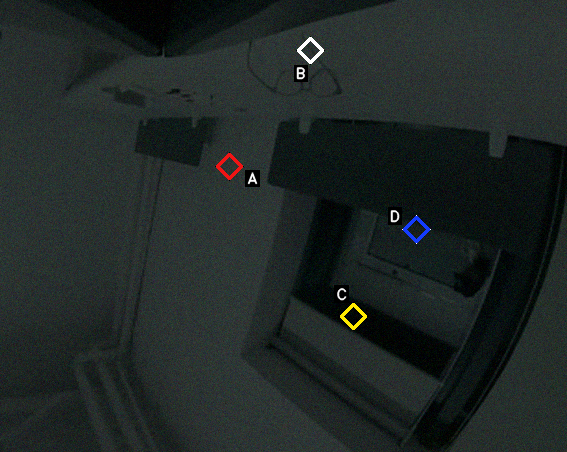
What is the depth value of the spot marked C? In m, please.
approximately 1.50 m

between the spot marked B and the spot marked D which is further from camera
the spot marked D

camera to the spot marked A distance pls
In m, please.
approximately 1.34 m

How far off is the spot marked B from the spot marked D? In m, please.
approximately 1.09 m

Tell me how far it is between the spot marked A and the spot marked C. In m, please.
approximately 0.98 m

